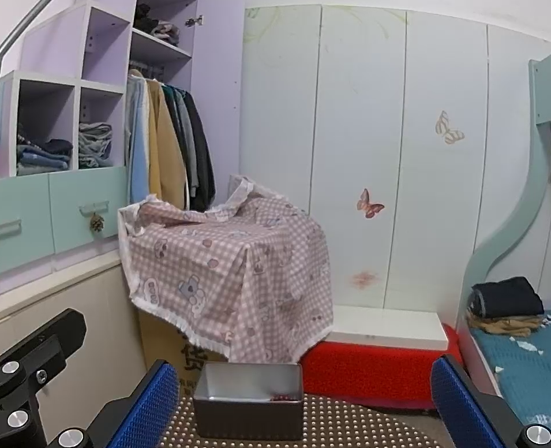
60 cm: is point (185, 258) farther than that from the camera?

Yes.

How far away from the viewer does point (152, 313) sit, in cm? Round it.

About 105 cm.

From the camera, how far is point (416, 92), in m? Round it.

About 1.47 m.

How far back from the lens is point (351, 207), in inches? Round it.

About 64 in.

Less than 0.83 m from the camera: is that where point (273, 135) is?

No.

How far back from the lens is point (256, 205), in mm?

About 1563 mm.

